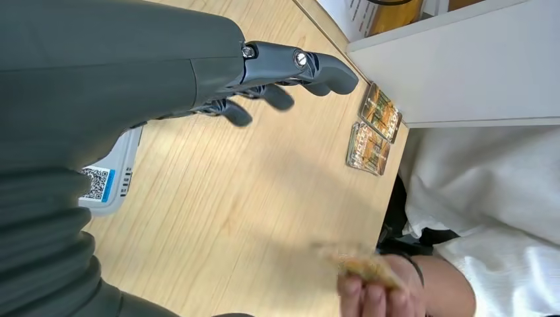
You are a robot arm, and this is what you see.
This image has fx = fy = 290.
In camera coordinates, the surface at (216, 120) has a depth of 28.2 centimeters.
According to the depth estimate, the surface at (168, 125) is 24.9 centimeters from the camera.
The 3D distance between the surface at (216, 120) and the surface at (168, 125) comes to 4.9 centimeters.
